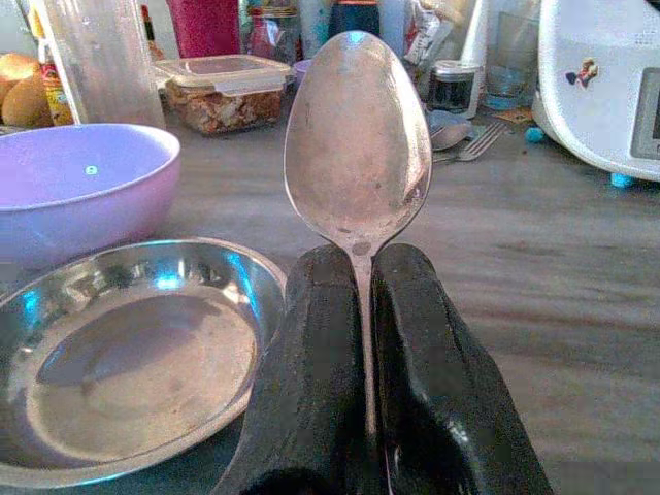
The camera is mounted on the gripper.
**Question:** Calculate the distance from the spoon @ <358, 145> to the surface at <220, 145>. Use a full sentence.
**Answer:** The Euclidean distance from the spoon @ <358, 145> to the surface at <220, 145> measures 33.3 centimetres.

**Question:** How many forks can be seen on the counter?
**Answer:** One

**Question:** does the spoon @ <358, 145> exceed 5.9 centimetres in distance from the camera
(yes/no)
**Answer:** yes

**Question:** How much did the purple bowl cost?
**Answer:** Can't tell from the photo

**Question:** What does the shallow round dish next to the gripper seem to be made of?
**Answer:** Shiny metal, perhaps stainless steel

